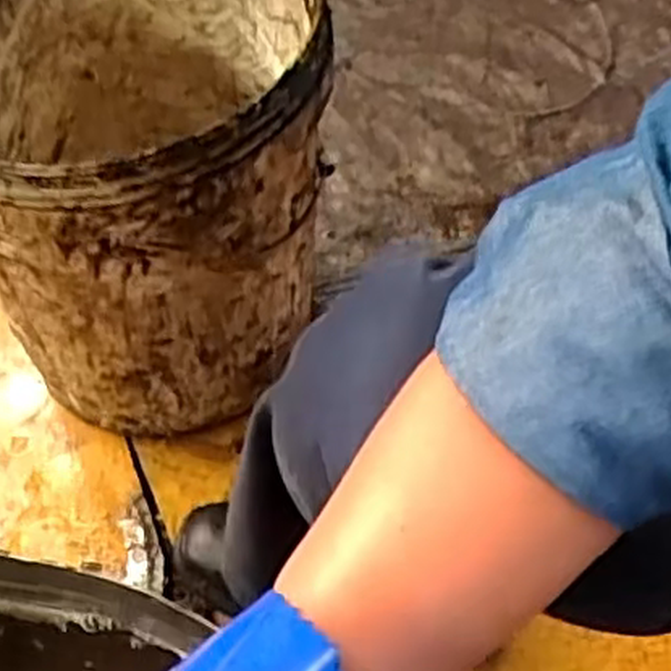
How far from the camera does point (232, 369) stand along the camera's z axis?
77.7 centimetres

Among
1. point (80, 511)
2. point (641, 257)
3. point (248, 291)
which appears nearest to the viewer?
point (641, 257)

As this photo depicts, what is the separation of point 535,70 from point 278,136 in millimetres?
434

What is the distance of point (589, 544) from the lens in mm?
308

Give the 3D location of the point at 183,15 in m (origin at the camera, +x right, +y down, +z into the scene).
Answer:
(-0.122, -0.253, 0.786)

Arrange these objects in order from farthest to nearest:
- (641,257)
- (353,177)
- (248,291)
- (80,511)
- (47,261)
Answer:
(353,177)
(80,511)
(248,291)
(47,261)
(641,257)

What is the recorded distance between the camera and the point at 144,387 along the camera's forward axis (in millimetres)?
755

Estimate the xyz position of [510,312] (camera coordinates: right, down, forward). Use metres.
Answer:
(0.053, -0.006, 0.303)

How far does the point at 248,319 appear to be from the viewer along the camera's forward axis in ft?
2.445

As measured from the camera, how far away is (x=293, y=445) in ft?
1.248

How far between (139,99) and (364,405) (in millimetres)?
585

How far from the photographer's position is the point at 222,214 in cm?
64.3

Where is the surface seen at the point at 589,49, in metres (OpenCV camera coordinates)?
(0.244, -0.275, 0.991)

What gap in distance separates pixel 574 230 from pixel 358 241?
0.639 meters

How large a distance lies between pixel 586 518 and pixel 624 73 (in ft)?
2.542

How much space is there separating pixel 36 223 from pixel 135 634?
10.87 inches

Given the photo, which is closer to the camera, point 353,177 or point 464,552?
point 464,552

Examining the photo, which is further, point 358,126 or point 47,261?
point 358,126

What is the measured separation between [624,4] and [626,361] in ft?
2.648

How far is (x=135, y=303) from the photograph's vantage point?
66.5 centimetres

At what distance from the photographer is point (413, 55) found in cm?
98.3

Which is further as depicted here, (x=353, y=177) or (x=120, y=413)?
(x=353, y=177)

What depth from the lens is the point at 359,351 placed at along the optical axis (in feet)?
1.244
